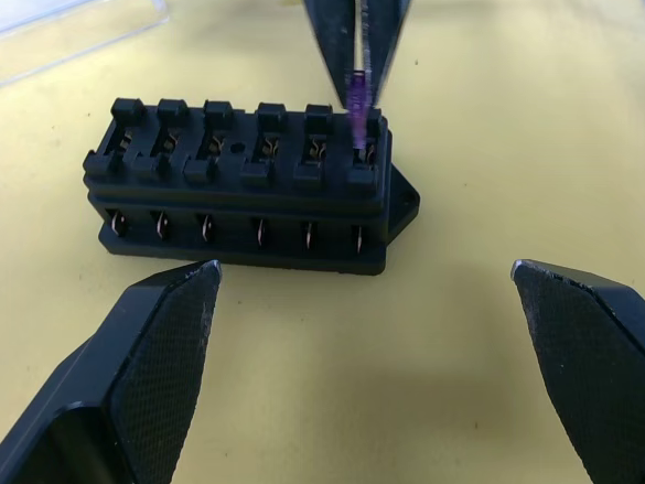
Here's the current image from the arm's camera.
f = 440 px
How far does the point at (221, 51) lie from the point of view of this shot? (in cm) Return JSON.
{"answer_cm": 18.9}
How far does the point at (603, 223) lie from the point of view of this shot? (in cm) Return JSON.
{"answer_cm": 13.4}
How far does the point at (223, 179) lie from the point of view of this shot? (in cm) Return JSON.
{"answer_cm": 12.1}
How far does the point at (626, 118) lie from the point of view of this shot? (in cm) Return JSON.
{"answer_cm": 15.9}
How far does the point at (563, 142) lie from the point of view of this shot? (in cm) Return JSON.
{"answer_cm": 15.3}
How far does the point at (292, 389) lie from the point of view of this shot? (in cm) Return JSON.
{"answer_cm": 11.6}
